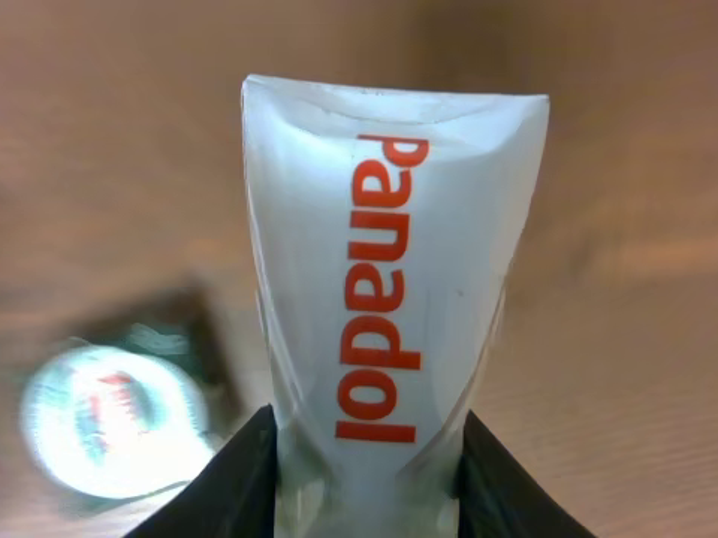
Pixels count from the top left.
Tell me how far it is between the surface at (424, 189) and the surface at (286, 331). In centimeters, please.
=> 3.0 centimeters
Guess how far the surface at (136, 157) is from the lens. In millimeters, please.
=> 213 millimeters
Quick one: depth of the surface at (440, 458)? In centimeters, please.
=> 7.6 centimeters
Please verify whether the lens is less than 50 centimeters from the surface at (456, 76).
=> Yes
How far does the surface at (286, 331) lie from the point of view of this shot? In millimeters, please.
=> 75 millimeters
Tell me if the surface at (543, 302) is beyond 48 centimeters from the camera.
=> No
